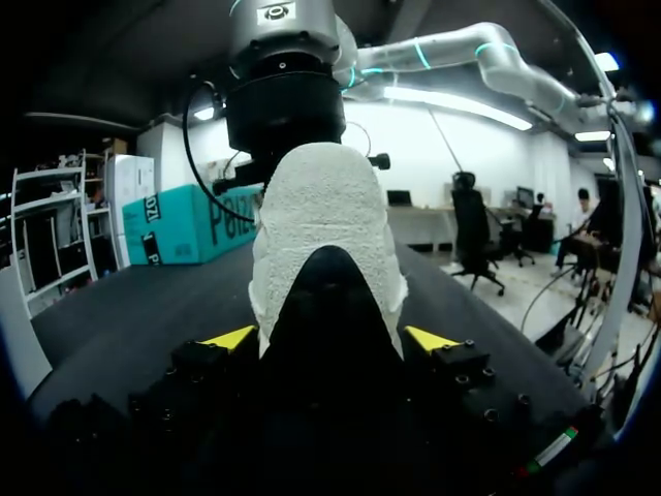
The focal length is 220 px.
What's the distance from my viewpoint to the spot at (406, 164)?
2926 mm

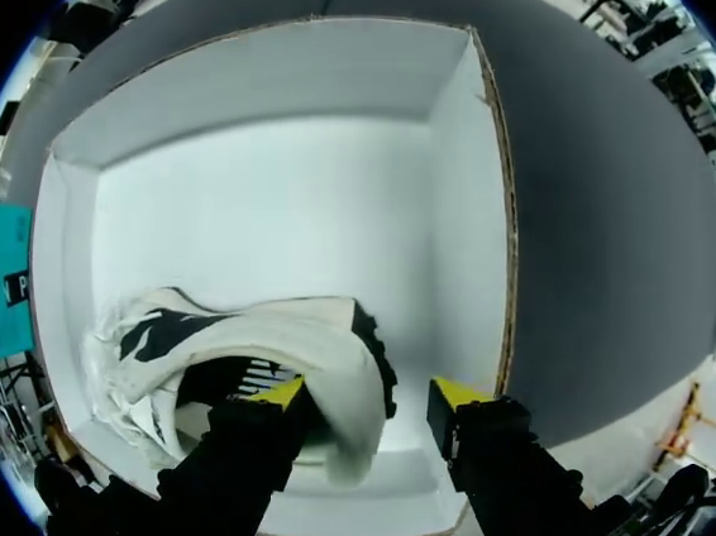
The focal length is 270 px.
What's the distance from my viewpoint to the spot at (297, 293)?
189 mm

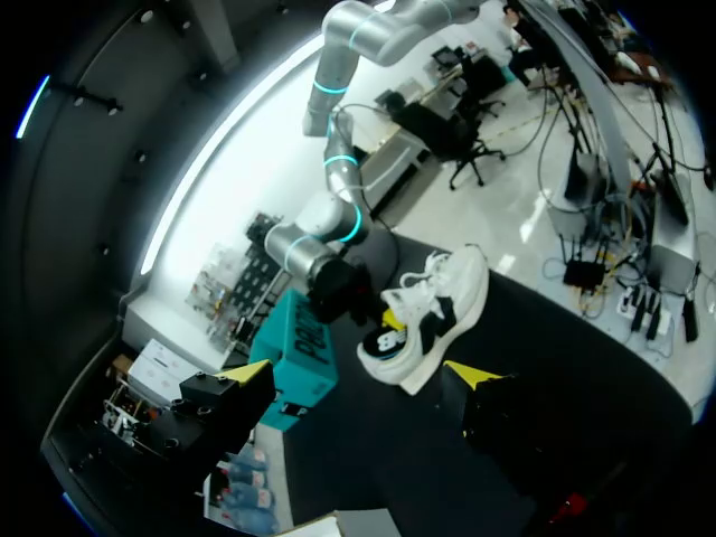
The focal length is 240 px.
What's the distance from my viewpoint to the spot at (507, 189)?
1491 mm

